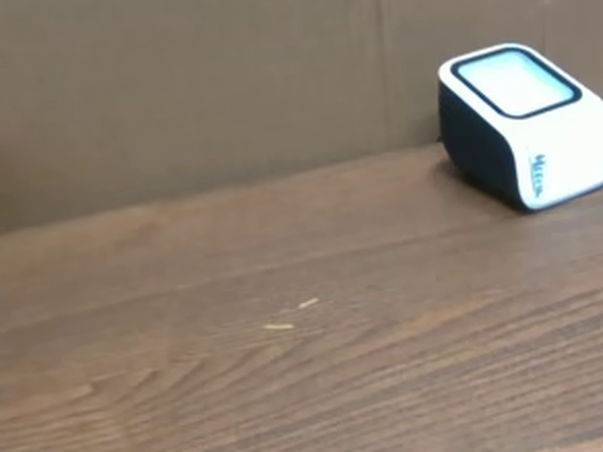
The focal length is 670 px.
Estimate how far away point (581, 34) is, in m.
0.605
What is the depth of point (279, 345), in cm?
40.8
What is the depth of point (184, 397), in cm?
38.2
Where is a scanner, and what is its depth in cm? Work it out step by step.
Location: (531, 124)
Edge pixels: (447, 150), (602, 99)
Apparent size = √((602 − 447)² + (150 − 99)²) = 163 px
Real size ≈ 11.8 cm
Distance = focal length × real size / apparent size = 670 × 11.8 / 163 = 48.5 cm
